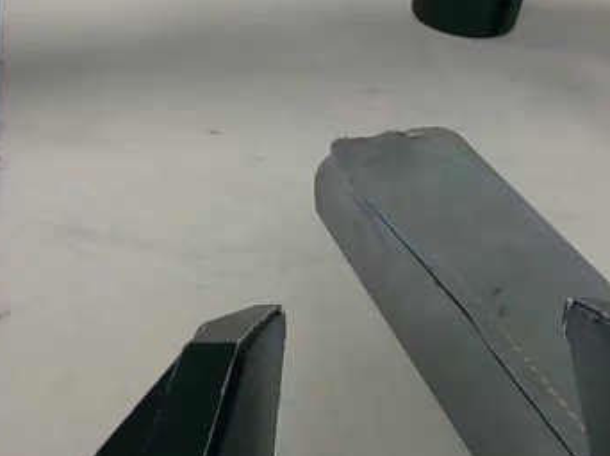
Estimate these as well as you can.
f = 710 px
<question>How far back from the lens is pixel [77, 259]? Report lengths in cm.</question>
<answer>I'd estimate 21.4 centimeters.</answer>
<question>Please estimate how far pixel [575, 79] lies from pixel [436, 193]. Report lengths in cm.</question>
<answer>Best guess: 17.7 centimeters.</answer>
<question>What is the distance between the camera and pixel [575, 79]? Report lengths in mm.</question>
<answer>About 340 millimeters.</answer>
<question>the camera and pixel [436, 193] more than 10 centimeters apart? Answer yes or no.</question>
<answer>yes</answer>
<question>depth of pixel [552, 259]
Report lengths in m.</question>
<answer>Depth: 0.184 meters.</answer>
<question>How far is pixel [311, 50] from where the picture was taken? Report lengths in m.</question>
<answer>About 0.341 meters from the camera.</answer>
